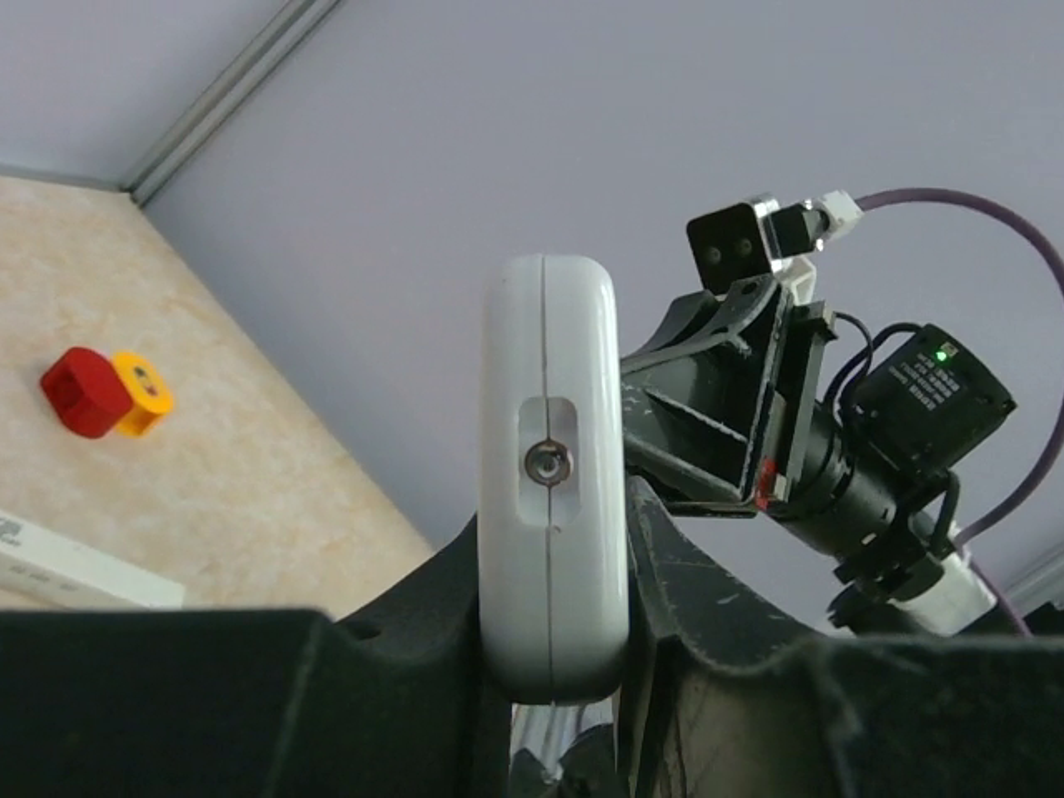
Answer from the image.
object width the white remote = 1.7 centimetres.
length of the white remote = 5.5 centimetres.
